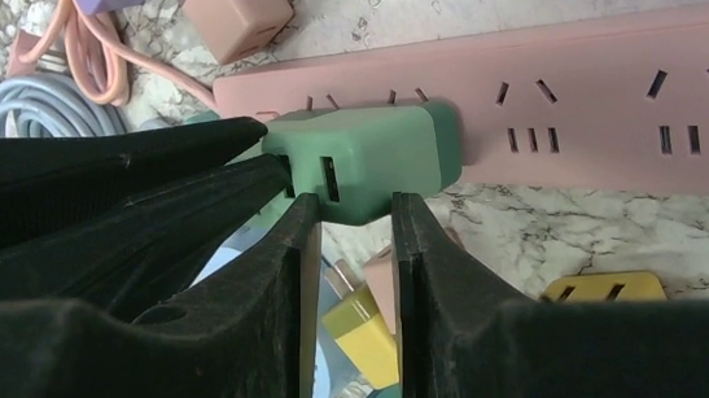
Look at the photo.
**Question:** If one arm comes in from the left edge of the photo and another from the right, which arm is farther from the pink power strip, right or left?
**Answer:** left

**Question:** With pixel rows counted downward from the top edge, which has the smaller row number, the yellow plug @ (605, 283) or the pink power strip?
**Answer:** the pink power strip

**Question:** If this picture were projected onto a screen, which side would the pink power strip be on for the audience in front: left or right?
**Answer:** right

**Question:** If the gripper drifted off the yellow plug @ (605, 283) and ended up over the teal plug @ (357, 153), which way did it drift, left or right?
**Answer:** left

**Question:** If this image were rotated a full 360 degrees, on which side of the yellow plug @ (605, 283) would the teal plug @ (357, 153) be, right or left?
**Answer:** left

